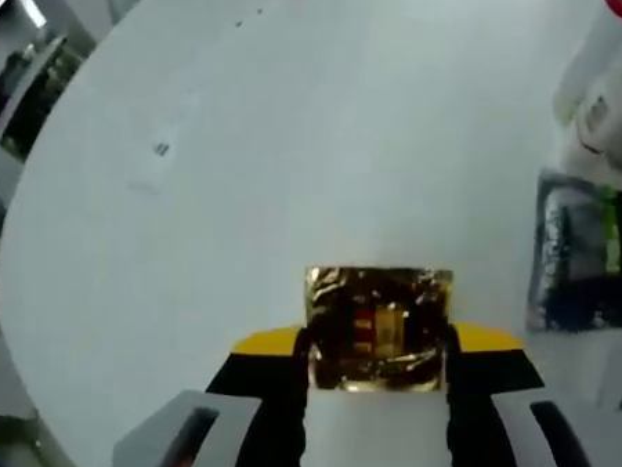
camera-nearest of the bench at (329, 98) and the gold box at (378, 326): The gold box.
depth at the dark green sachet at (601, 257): 5in.
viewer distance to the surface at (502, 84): 8in.
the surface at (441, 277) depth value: 4in.
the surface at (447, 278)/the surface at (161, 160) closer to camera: The surface at (447, 278).
